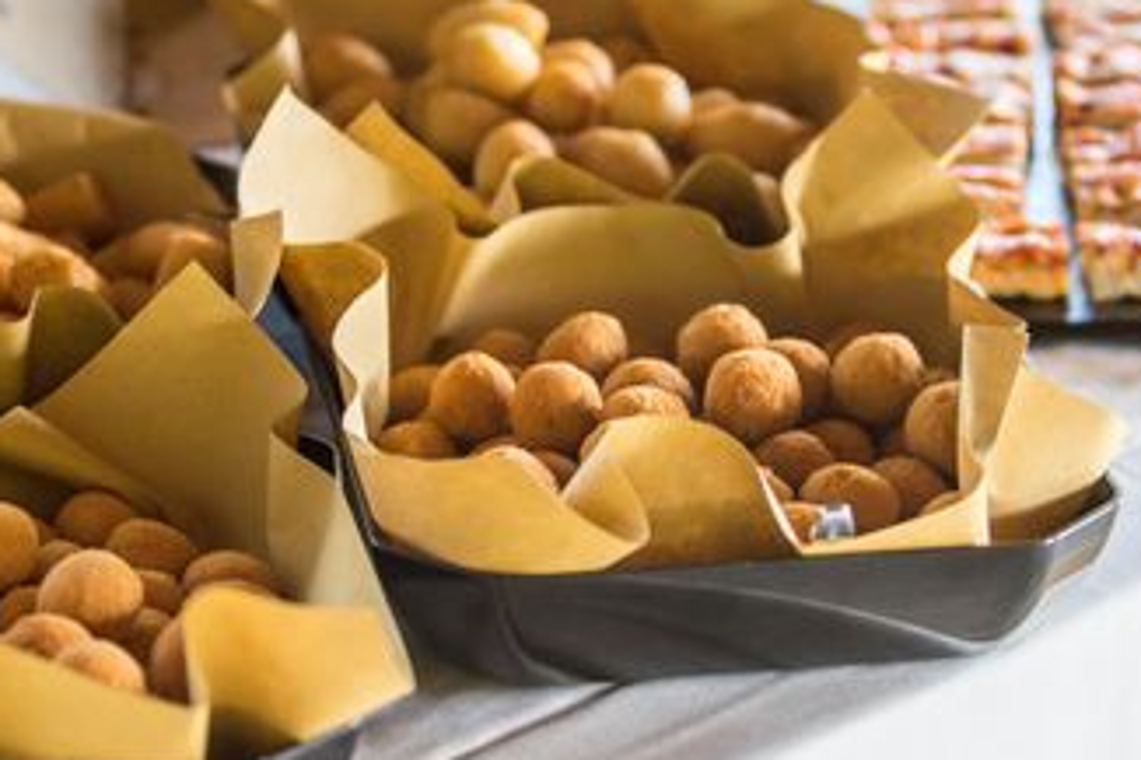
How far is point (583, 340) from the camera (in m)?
1.216
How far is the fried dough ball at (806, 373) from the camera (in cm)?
120.1
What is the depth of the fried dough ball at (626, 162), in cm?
139.2
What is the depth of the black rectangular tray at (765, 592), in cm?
107.5
